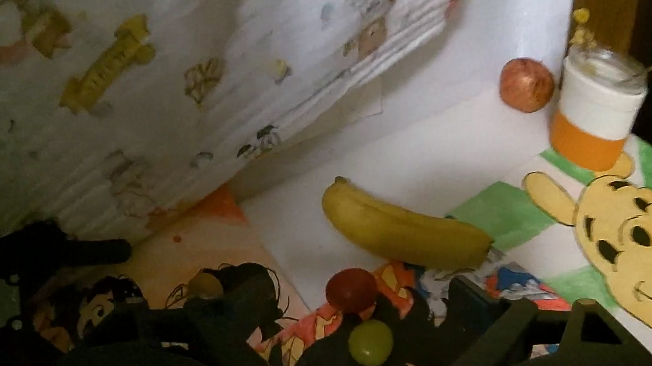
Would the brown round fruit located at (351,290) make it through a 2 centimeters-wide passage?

no

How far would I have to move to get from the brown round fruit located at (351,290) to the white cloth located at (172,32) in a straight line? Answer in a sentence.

A string stretched from the brown round fruit located at (351,290) to the white cloth located at (172,32) would measure 18.9 centimeters.

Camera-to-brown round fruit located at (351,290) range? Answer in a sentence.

The distance from the camera to the brown round fruit located at (351,290) comes out to 19.9 centimeters.

